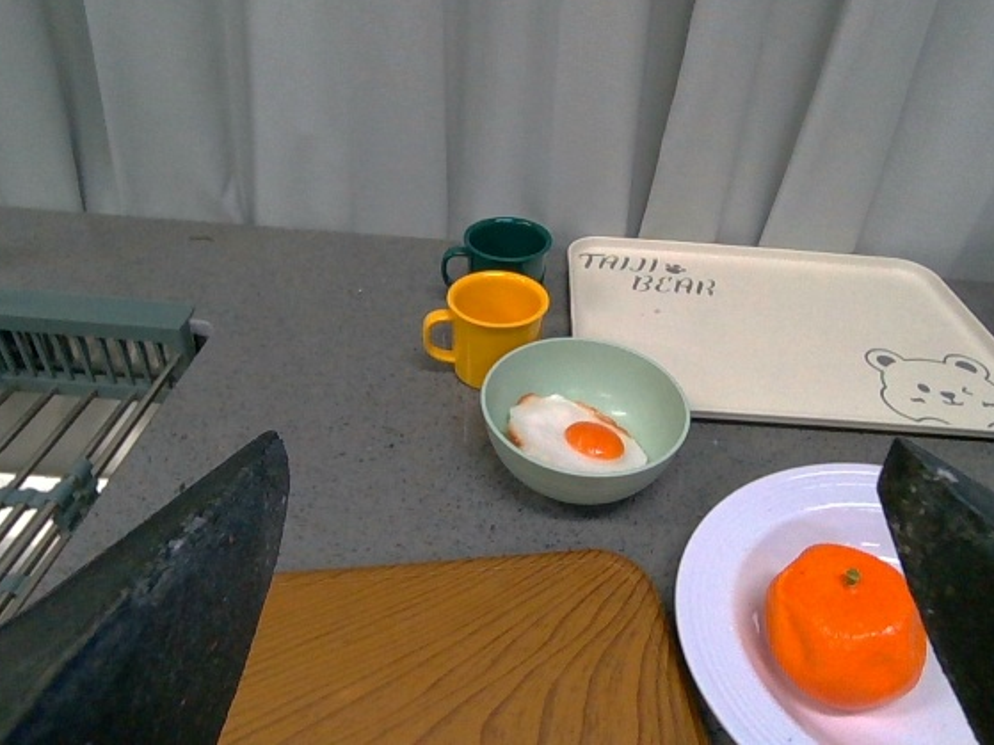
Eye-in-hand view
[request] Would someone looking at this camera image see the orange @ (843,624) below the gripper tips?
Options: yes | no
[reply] yes
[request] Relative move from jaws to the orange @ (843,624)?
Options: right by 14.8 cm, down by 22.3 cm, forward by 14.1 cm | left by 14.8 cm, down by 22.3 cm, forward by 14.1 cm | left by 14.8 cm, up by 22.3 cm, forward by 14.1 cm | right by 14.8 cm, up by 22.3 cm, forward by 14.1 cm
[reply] right by 14.8 cm, down by 22.3 cm, forward by 14.1 cm
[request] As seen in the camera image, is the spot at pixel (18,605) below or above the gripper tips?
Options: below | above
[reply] below
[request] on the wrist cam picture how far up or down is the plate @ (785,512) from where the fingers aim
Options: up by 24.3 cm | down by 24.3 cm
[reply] down by 24.3 cm
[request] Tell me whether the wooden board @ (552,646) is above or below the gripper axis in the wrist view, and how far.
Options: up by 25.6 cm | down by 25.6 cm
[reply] down by 25.6 cm
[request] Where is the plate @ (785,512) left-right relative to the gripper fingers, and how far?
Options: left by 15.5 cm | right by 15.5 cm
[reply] right by 15.5 cm
